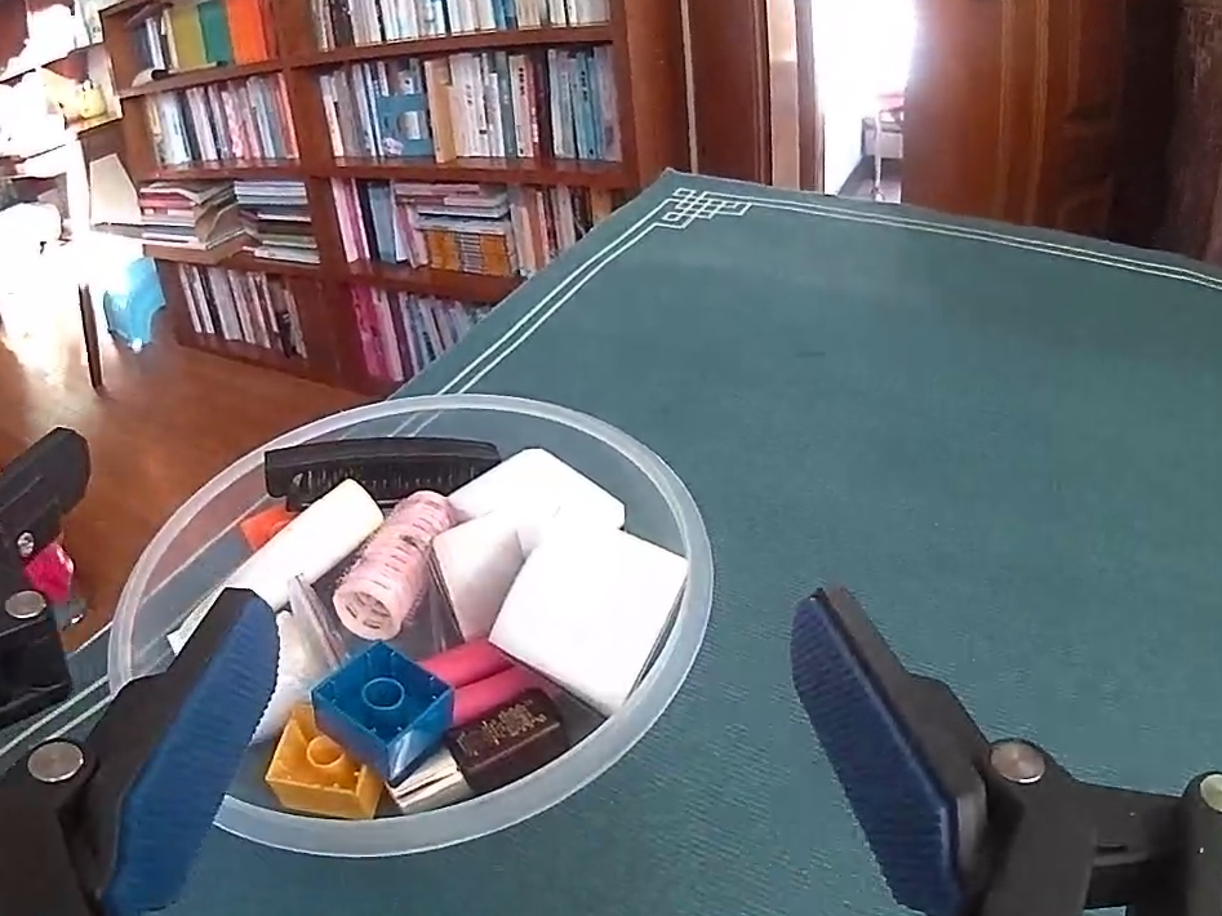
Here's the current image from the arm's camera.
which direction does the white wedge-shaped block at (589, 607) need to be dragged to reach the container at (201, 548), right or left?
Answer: left
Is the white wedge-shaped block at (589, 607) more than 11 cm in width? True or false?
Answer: false
